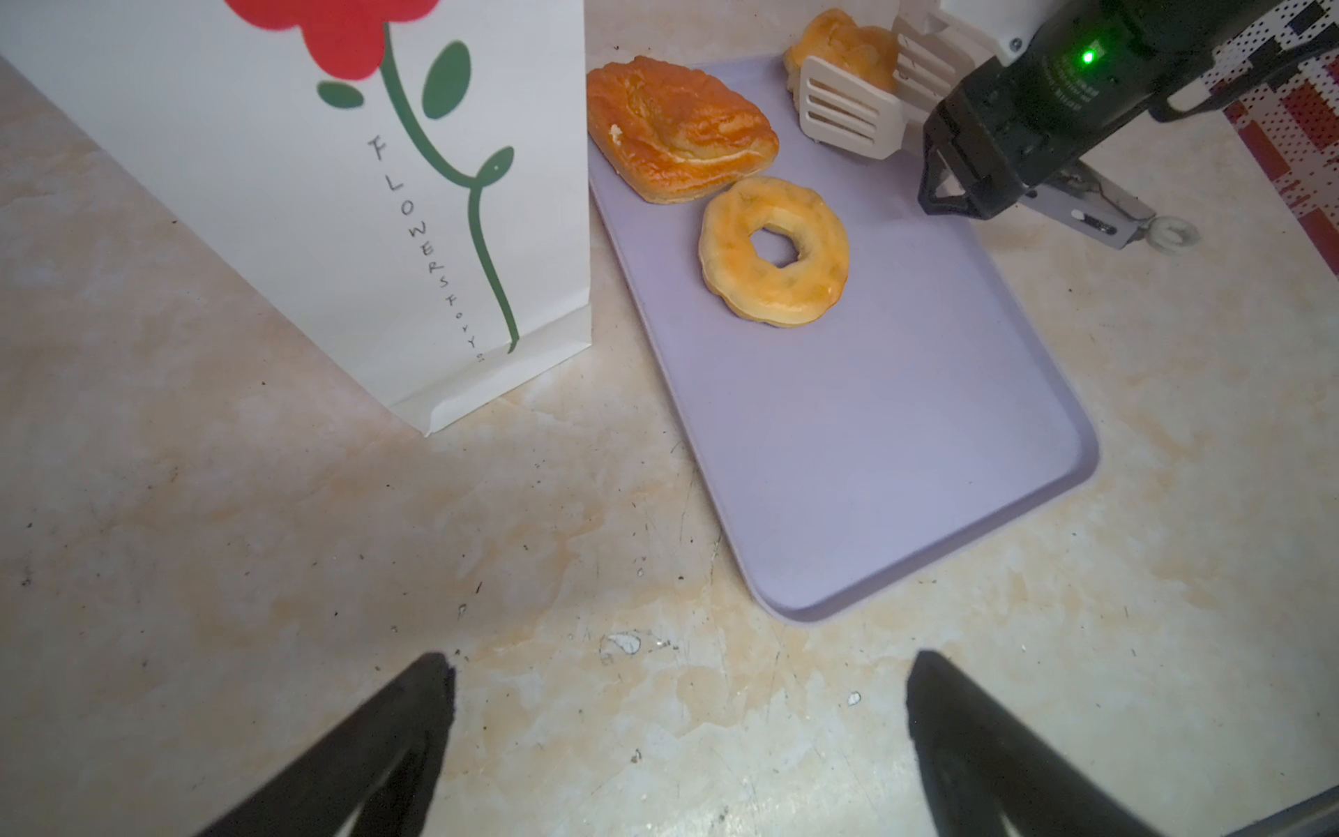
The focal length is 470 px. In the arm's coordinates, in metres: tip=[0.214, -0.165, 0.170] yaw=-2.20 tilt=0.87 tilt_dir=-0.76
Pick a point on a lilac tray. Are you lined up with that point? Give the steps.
Lilac tray: pixel (886, 428)
Where the gripper would land, going straight down: (627, 648)
Offset right in the picture ≈ 0.161 m
Offset up in the picture ≈ 0.119 m
Picture right, in the arm's axes = (cos(yaw), sin(yaw)) = (cos(-2.20), sin(-2.20)) = (-0.589, -0.808)
Picture up, in the arm's axes = (-sin(yaw), cos(yaw)) = (0.808, -0.589)
Move = offset right × picture right + offset up × picture up = 0.161 × (-0.589, -0.808) + 0.119 × (0.808, -0.589) = (0.001, -0.200) m
Target = tip + move = (0.214, -0.165) + (0.001, -0.200) = (0.215, -0.365) m
Distance to move = √(0.001² + (-0.200)²) = 0.200 m
Lined up (within 0.02 m)? 0.200 ≥ 0.02, so no
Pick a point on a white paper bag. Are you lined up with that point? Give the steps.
White paper bag: pixel (360, 141)
Where the gripper would land, going straight down: (627, 648)
Offset right in the picture ≈ -0.083 m
Offset up in the picture ≈ 0.117 m
Picture right, in the arm's axes = (cos(yaw), sin(yaw)) = (cos(-2.20), sin(-2.20)) = (-0.589, -0.808)
Picture up, in the arm's axes = (-sin(yaw), cos(yaw)) = (0.808, -0.589)
Move = offset right × picture right + offset up × picture up = -0.083 × (-0.589, -0.808) + 0.117 × (0.808, -0.589) = (0.143, -0.002) m
Target = tip + move = (0.214, -0.165) + (0.143, -0.002) = (0.357, -0.167) m
Distance to move = √(0.143² + (-0.002)²) = 0.143 m
Lined up (within 0.02 m)? 0.143 ≥ 0.02, so no
